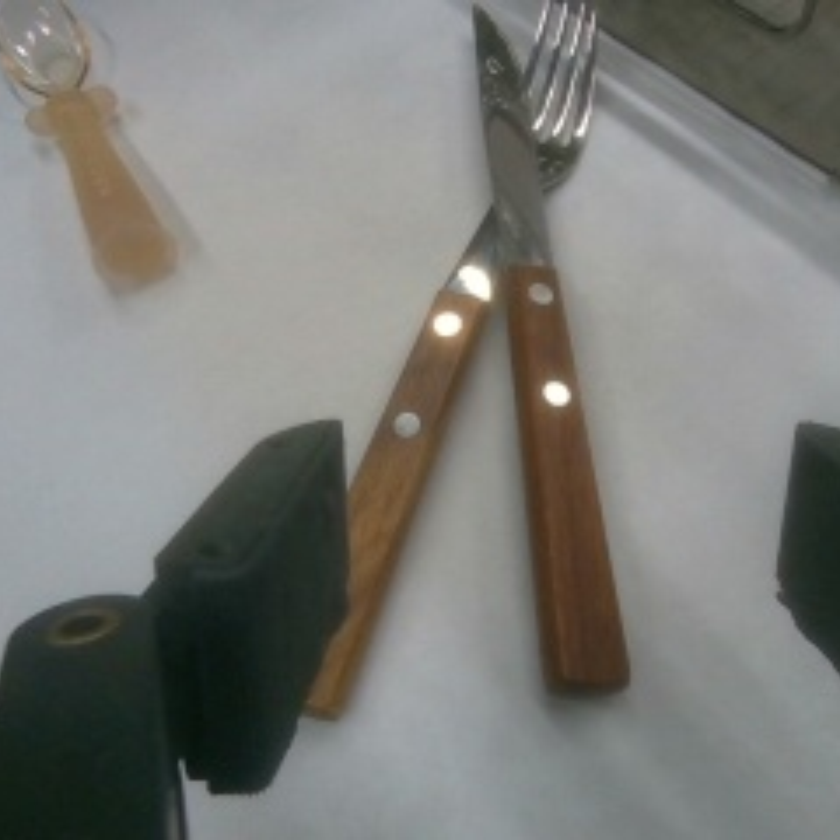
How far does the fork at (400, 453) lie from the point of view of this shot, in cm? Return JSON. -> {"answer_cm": 16.2}
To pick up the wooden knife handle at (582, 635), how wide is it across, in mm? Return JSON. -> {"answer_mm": 14}
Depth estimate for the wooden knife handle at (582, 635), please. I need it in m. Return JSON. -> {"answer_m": 0.142}
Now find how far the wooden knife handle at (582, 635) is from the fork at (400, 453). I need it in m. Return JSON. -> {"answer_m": 0.053}
